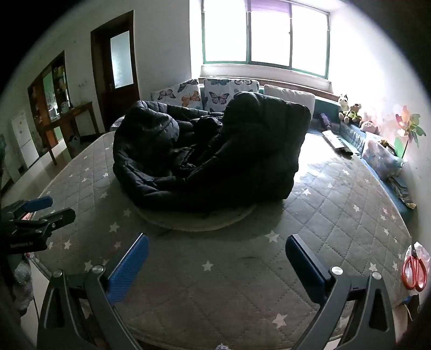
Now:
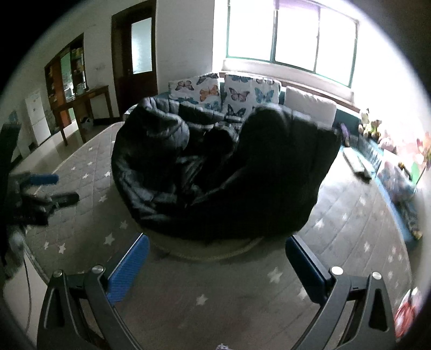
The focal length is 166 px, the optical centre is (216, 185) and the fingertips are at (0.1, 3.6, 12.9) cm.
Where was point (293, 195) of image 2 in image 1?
[273, 161]
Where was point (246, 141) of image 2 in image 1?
[228, 121]
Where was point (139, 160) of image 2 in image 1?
[137, 153]
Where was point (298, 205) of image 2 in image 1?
[280, 172]
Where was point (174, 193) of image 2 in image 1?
[172, 175]
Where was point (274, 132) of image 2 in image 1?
[250, 111]
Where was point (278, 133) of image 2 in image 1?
[252, 111]
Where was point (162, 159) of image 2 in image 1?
[157, 151]
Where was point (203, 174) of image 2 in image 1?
[195, 156]
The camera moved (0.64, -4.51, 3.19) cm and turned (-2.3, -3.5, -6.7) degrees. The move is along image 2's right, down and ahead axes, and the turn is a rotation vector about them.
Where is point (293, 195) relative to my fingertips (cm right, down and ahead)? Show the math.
In image 1: (273, 161)
Lens distortion: small
Corrected for the turn = (273, 161) rotated by (2.3, 3.5, 6.7) degrees = (288, 161)
Parallax in y = 161 - 195 = -34 px
Pixels from centre = 161 - 185 = -24 px
Depth = (focal length * move down - pixels from centre * move ahead) / parallax = (166 * (-4.51) - (-24) * 3.19) / (-34) = (-748.66 - (-76.56)) / (-34) = -672.1 / (-34) = 19.8 cm
Right of the camera: about 9.9 cm
Down from the camera: about 1.3 cm
Offset = (right, down, depth) - fingertips = (9.9, 1.3, 19.8) - (0.1, 3.6, 12.9) = (9.8, -2.3, 6.9) cm
Is that point where the fingertips would close? no
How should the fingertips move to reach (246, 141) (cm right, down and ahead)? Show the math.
In image 1: (228, 121)
Lens distortion: too large to triangulate
Estimated depth: about 19.2 cm
Right of the camera: about 3.5 cm
Down from the camera: about -5.3 cm
Offset = (right, down, depth) - fingertips = (3.5, -5.3, 19.2) - (0.1, 3.6, 12.9) = (3.4, -8.9, 6.3) cm
Is that point where the fingertips would close? no
